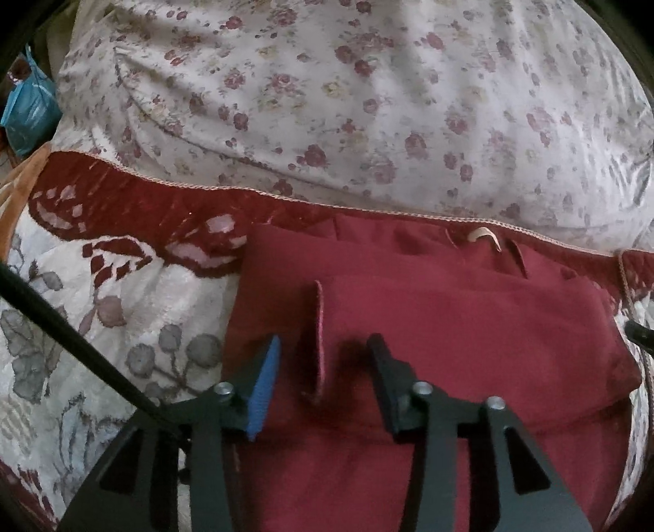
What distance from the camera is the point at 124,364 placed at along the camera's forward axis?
0.123 m

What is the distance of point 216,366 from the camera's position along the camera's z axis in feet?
0.457

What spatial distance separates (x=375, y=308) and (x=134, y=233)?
0.911ft

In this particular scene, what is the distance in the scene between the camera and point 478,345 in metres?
0.126

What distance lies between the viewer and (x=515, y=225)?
0.263 m

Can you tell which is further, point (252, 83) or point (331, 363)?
point (252, 83)

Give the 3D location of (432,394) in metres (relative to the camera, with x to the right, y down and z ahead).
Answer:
(0.036, 0.040, 0.070)

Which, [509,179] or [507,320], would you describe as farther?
[509,179]

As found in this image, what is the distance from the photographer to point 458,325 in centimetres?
13.1

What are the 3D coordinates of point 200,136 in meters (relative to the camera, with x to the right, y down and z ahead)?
(-0.149, -0.166, 0.245)

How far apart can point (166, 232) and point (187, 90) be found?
187mm

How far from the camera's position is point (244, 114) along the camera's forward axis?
0.233m

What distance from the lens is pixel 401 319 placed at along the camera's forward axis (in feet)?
0.417

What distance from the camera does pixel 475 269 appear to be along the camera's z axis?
0.601 ft

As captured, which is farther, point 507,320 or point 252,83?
point 252,83

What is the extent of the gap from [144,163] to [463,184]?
42.0 cm

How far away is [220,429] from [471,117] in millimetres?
336
